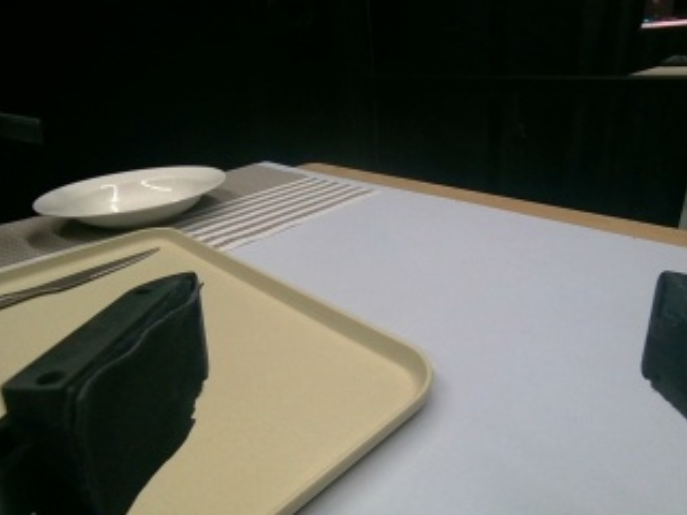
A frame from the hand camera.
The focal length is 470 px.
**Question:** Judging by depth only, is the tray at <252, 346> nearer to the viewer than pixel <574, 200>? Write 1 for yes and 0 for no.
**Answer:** 1

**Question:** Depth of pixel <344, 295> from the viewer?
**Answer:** 364 mm

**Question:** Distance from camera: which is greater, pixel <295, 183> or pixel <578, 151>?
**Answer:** pixel <578, 151>

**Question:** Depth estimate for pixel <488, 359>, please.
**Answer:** 277 mm

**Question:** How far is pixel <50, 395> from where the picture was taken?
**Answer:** 57 mm

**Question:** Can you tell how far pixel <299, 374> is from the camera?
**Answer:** 277 mm

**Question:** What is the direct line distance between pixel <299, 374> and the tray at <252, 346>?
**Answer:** 46 mm

